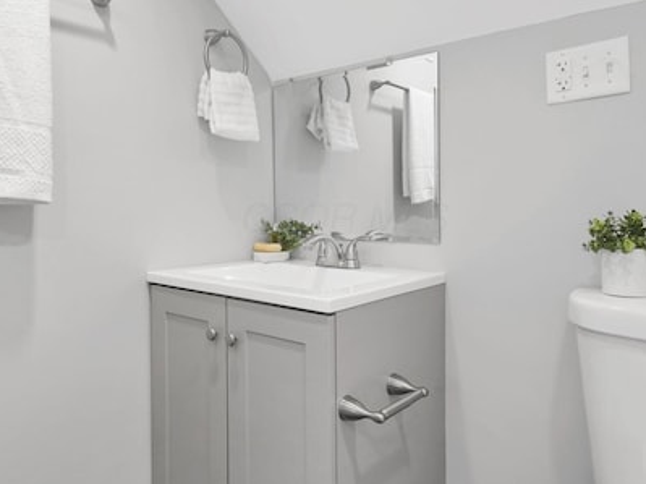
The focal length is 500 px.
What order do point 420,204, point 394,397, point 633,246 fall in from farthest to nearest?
point 420,204, point 394,397, point 633,246

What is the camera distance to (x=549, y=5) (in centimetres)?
113

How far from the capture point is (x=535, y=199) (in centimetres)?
121

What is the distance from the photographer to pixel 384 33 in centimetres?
140

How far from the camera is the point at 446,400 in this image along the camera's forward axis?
140 centimetres

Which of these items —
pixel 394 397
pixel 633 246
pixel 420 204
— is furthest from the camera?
pixel 420 204

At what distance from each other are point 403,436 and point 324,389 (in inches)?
12.9

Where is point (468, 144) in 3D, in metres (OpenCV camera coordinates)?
(0.39, -0.26, 1.31)

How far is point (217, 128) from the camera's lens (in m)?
1.50

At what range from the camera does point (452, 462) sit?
55.0 inches

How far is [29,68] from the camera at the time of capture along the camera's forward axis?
1108mm

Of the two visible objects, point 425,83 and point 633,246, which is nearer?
point 633,246

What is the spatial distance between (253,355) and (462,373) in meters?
0.58

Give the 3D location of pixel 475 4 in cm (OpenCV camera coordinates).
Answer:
(38, -60, 122)

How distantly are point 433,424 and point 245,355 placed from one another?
544mm

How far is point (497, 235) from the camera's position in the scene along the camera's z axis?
1273 mm

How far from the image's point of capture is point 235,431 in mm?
1237

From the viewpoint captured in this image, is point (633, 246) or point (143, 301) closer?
point (633, 246)

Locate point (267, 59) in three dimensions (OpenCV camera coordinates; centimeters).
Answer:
(-18, -62, 169)

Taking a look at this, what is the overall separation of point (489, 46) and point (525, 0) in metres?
0.14

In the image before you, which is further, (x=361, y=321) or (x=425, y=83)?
(x=425, y=83)

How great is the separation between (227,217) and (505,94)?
923 mm

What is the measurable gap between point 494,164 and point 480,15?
38 cm
